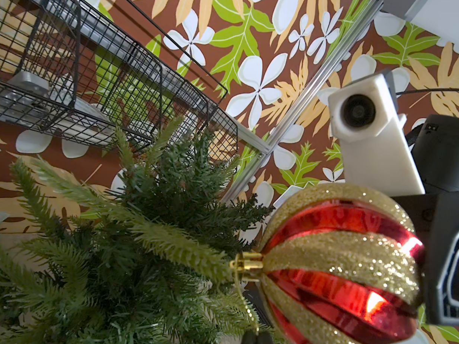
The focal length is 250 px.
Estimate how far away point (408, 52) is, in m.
0.76
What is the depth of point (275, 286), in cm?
10.1
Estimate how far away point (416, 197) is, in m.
0.15
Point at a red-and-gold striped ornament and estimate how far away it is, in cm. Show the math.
Pixel: (341, 248)
Edge pixels: (260, 270), (419, 277)
Size in pixels = √((419 - 260)² + (277 - 270)²) = 159 px
Physical size ≈ 5.9 cm
Depth = focal length × physical size / size in pixels = 250 × 5.9 / 159 = 9.3 cm
